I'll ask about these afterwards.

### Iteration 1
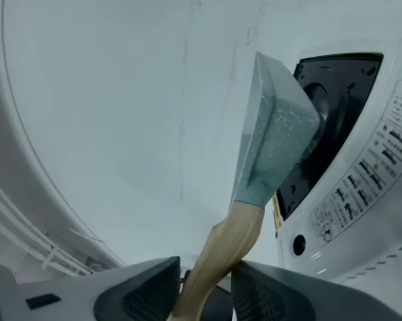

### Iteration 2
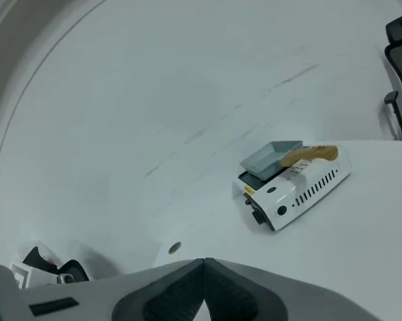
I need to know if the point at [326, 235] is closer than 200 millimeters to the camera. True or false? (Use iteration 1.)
True

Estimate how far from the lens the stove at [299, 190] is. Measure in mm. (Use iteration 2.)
265 millimeters

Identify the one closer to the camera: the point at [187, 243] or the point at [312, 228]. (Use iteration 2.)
The point at [312, 228]

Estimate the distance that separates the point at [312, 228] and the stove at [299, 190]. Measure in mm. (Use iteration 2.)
84 millimeters

